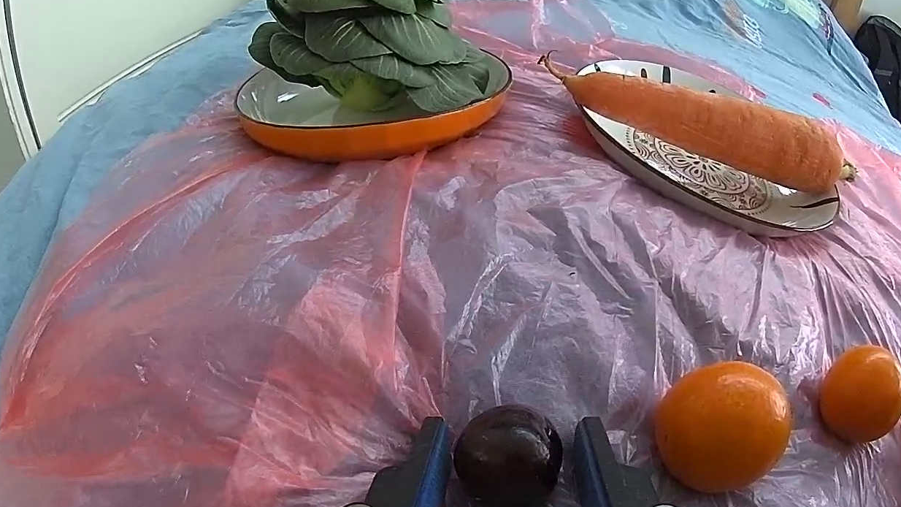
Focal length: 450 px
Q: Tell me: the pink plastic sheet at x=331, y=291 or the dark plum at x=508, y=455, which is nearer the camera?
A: That's the dark plum.
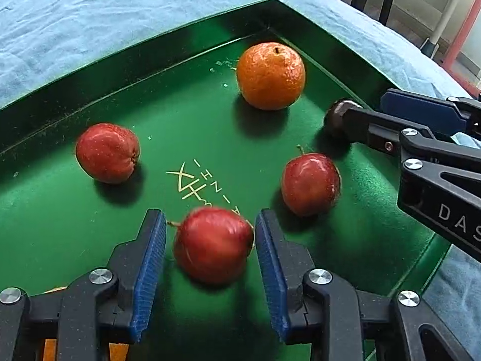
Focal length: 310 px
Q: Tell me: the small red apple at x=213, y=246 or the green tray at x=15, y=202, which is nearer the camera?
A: That's the small red apple.
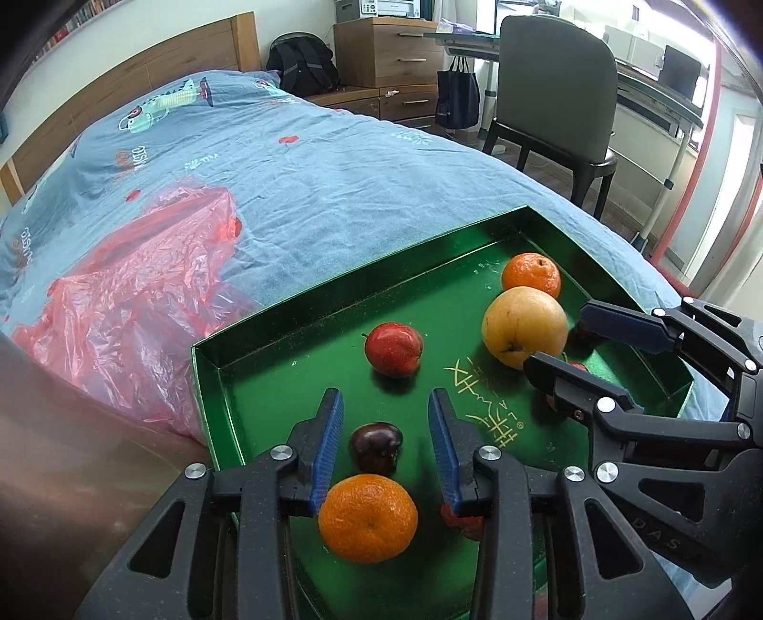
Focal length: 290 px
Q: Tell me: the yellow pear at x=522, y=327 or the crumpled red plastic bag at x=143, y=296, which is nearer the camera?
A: That's the yellow pear.
